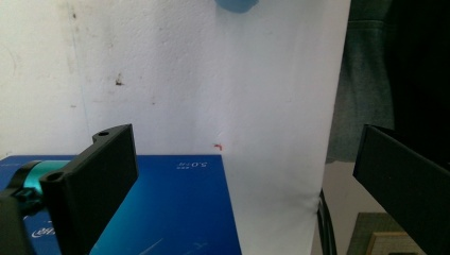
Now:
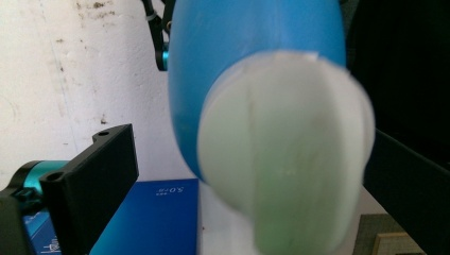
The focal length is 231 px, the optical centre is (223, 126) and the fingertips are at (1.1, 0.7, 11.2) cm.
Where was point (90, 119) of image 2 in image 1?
[104, 78]
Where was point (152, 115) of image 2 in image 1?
[175, 78]
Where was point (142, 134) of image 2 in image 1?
[163, 100]
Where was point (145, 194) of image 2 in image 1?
[164, 169]
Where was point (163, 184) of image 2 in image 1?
[184, 158]
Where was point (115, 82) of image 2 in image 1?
[135, 36]
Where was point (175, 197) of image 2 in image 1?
[198, 172]
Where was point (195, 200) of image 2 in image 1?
[222, 177]
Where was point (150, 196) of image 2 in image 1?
[169, 170]
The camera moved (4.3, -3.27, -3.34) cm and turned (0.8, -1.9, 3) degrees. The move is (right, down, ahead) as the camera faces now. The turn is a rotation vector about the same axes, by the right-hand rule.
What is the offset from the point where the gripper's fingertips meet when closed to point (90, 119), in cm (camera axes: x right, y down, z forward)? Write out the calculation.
Same point in image 1: (104, 78)
Lens distortion: small
With the camera's turn undone = (104, 78) rotated by (-0.8, 1.9, -3) degrees = (112, 88)
Shift in y = 88 - 119 = -31 px
Pixels from centre = 88 - 126 = -38 px
Depth = (focal length * move down - pixels from centre * move ahead) / shift = (231 * (-3.27) - (-38) * (-3.34)) / (-31) = (-755.37 - 126.92) / (-31) = -882.29 / (-31) = 28.5 cm
Right of the camera ~ -16.6 cm
Down from the camera ~ -0.9 cm
From the fingertips = (right, down, depth) - fingertips = (-16.6, -0.9, 28.5) - (1.1, 0.7, 11.2) = (-17.7, -1.6, 17.3) cm
If I closed now, would that point be between the fingertips? no
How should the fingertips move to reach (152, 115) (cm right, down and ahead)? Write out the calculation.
Same point in image 1: (175, 78)
Lens distortion: small
With the camera's turn undone = (175, 78) rotated by (-0.8, 1.9, -3) degrees = (181, 84)
Shift in y = 84 - 115 = -31 px
Pixels from centre = 84 - 126 = -42 px
Depth = (focal length * move down - pixels from centre * move ahead) / shift = (231 * (-3.27) - (-42) * (-3.34)) / (-31) = (-755.37 - 140.28) / (-31) = -895.65 / (-31) = 28.9 cm
Right of the camera = (x - centre x) * depth / focal length = (152 - 223) * 28.9 / 231 = -8.9 cm
Down from the camera = (y - centre y) * depth / focal length = (115 - 126) * 28.9 / 231 = -1.4 cm
From the fingertips = (right, down, depth) - fingertips = (-8.9, -1.4, 28.9) - (1.1, 0.7, 11.2) = (-10.0, -2.1, 17.7) cm
If I closed now, would that point be between the fingertips? no
